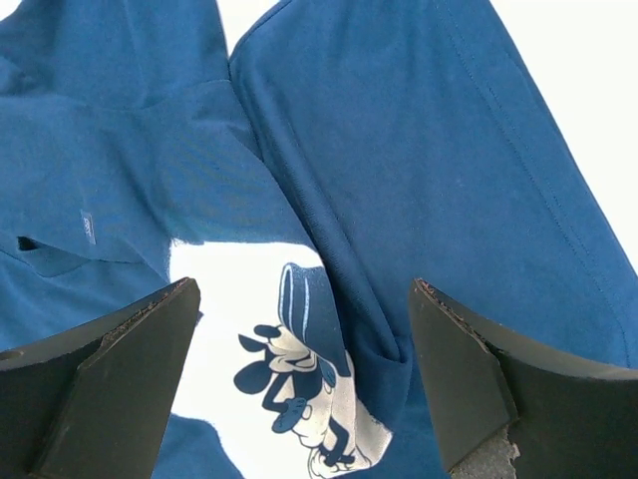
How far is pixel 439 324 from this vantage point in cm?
11.4

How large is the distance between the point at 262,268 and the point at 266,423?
9.2cm

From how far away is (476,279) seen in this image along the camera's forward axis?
24.7cm

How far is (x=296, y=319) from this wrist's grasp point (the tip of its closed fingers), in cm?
5.9

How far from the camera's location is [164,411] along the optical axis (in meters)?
0.119

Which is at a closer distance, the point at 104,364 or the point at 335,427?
the point at 104,364

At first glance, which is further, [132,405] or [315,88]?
[315,88]

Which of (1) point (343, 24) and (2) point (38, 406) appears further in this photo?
(1) point (343, 24)

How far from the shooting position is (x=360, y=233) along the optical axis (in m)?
0.253

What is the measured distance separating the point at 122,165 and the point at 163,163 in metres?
0.030

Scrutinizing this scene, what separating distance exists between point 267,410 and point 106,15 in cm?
27.8

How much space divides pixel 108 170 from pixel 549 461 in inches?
10.16

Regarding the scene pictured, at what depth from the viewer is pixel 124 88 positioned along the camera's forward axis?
260 mm

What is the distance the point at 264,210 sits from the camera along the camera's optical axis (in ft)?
0.722

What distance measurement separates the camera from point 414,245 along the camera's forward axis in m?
0.250

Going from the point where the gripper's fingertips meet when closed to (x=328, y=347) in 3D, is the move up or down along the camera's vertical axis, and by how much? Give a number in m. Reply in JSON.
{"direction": "down", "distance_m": 0.035}

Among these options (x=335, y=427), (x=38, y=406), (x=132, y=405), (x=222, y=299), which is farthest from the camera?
(x=222, y=299)

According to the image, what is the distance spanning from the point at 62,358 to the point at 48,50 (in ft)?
0.925

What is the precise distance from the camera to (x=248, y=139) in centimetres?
24.4

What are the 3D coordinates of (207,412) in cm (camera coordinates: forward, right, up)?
(24.7, -7.1, -10.6)

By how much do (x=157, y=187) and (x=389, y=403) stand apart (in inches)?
7.52

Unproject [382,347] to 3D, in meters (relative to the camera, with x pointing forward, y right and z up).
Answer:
(0.227, 0.037, -0.060)

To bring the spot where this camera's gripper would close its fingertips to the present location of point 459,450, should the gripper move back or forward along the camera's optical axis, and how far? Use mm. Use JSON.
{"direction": "back", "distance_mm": 51}

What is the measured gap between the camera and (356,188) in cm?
25.1

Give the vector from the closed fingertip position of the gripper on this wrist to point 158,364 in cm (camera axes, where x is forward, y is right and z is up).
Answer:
(-3.6, -4.1, -1.8)

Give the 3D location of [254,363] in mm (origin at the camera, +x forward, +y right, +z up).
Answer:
(252, -42, -76)

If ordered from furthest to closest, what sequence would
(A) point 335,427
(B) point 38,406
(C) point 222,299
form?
1. (C) point 222,299
2. (A) point 335,427
3. (B) point 38,406
